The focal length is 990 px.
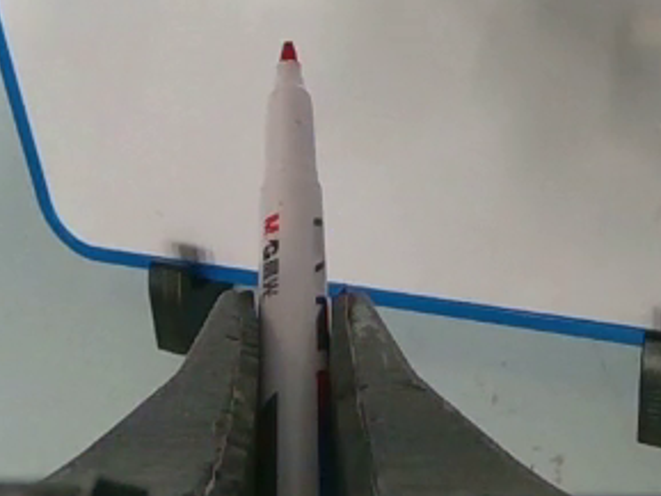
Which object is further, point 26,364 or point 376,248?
point 26,364

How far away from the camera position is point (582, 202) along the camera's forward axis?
250mm

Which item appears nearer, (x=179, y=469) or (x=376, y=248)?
(x=179, y=469)

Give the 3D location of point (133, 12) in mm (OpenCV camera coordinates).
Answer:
(-57, -68, 278)

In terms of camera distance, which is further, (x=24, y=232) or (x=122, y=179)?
(x=24, y=232)

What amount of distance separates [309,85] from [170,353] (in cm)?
11.7

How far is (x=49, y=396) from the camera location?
13.81 inches

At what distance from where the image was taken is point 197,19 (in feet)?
0.888

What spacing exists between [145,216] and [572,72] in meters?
0.146

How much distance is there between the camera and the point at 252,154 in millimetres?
285

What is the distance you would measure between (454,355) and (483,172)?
0.214 feet

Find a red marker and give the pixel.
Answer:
(289,174)

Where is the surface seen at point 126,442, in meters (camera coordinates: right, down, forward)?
(-0.018, 0.017, 0.089)

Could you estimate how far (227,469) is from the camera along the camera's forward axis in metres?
0.081

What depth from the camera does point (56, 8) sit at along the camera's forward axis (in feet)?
0.946

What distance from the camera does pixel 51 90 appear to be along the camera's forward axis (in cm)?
30.5

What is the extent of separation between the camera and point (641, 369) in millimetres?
254

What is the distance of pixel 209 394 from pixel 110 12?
20.5 centimetres
